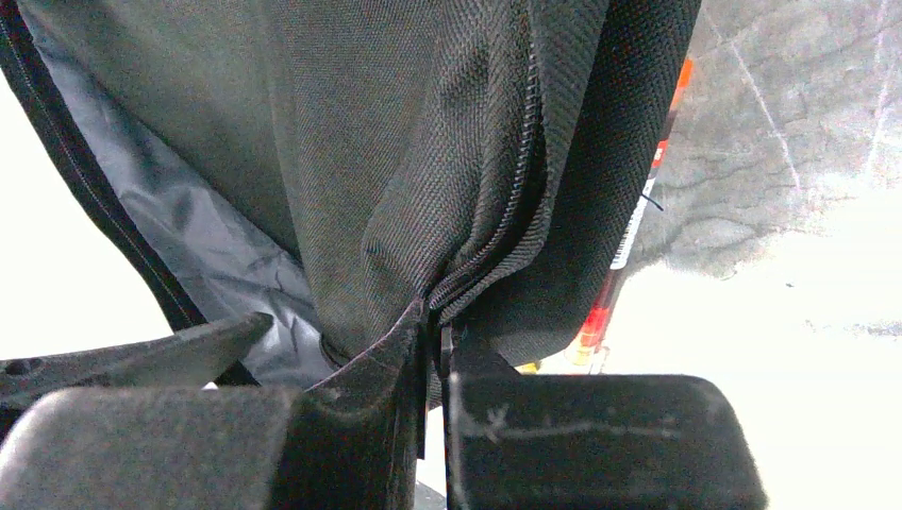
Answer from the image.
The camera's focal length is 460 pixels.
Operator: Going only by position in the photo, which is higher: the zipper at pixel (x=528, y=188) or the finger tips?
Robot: the zipper at pixel (x=528, y=188)
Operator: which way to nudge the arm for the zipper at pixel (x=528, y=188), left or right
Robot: right
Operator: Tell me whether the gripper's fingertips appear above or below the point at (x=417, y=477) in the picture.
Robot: above
